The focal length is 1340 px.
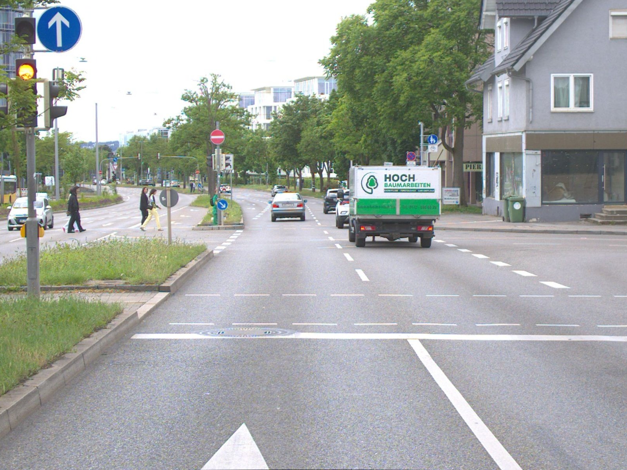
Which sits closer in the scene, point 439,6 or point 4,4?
point 4,4

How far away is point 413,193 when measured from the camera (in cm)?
3373

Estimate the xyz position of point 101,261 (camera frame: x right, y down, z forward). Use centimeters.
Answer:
(-339, 42, 2149)

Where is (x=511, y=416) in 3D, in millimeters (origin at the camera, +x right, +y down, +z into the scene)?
(1397, 1272, 9483)

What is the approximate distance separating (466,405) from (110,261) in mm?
12261

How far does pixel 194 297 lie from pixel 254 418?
10.1m

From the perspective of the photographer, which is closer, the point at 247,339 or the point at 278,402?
the point at 278,402

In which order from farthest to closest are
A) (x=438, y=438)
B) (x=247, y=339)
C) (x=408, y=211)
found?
1. (x=408, y=211)
2. (x=247, y=339)
3. (x=438, y=438)

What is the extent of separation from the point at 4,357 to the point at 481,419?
3544mm

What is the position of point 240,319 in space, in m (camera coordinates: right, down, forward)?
(-0.88, 1.01, 16.22)

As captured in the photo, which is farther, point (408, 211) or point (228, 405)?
point (408, 211)

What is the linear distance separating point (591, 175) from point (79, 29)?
1808 inches

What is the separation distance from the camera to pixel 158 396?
1032 centimetres

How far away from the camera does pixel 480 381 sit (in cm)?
1111

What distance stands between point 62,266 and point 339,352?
351 inches

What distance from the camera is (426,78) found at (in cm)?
6789

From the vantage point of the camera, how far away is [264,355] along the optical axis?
12.9 m

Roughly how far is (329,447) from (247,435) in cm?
65

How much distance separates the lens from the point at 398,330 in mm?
14924

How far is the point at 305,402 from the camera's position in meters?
9.93

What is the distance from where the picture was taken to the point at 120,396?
1026 cm

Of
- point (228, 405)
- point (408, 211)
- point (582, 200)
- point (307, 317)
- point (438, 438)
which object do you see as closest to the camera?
point (438, 438)

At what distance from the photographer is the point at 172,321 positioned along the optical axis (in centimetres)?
1573
